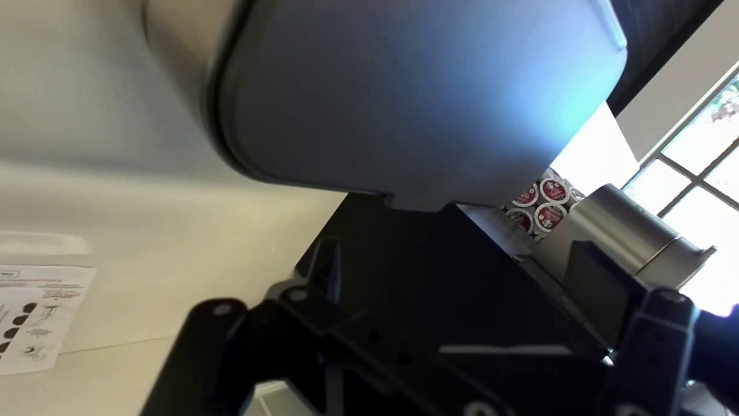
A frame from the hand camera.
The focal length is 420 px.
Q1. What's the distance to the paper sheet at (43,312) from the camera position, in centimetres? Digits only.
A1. 38.7

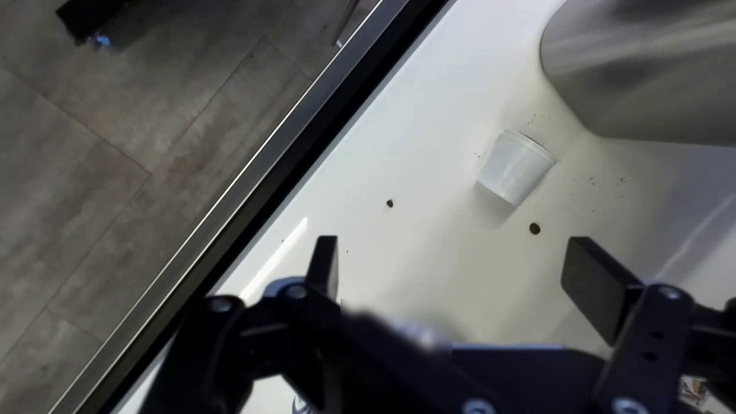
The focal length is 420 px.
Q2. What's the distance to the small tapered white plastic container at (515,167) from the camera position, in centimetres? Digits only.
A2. 30.4

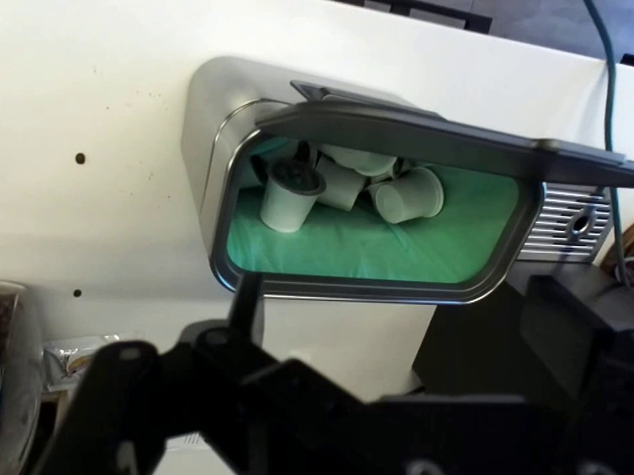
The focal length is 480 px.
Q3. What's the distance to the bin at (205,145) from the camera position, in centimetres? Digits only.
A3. 33.0

